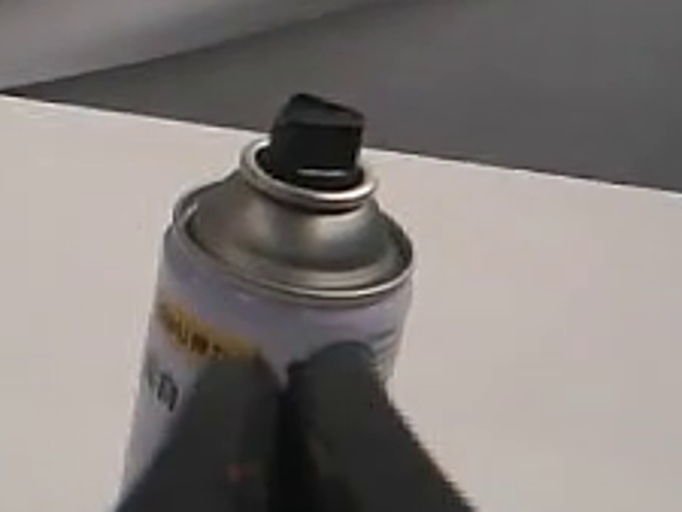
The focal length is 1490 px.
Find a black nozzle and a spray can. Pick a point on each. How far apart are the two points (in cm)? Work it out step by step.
Black nozzle: pixel (310, 152), depth: about 33.6 cm
Spray can: pixel (283, 265), depth: about 33.0 cm
Offset in the image plane: about 2.5 cm
Depth offset = 33.6 - 33.0 = 0.6 cm
Straight-line distance = sqrt(offset in the image plane^2 + depth offset^2) = sqrt(2.5^2 + 0.6^2) = 2.6 cm
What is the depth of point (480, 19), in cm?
98.4
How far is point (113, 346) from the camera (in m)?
0.526
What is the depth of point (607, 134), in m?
1.030
